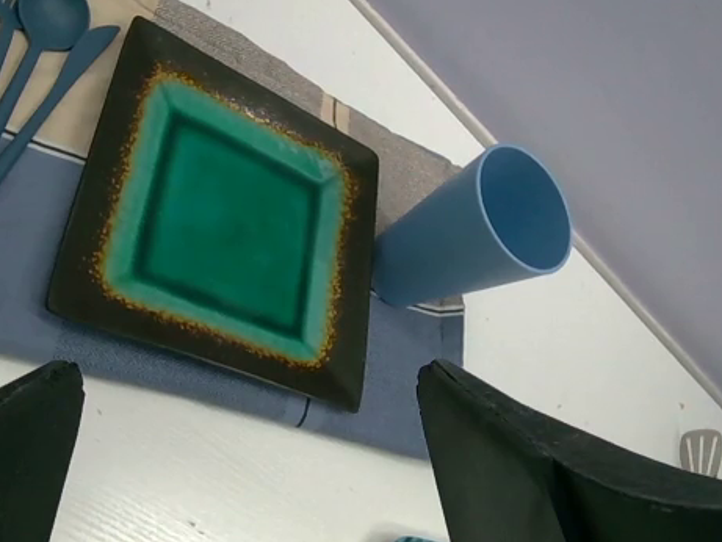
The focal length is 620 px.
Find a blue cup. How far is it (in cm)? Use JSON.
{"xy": [490, 234], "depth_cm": 35.6}
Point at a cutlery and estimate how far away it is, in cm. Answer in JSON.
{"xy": [101, 38], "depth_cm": 37.0}
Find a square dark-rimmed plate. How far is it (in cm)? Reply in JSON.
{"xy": [218, 243], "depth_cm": 38.1}
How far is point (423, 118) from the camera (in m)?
0.568
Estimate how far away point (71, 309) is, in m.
0.309
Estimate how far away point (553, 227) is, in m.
0.398
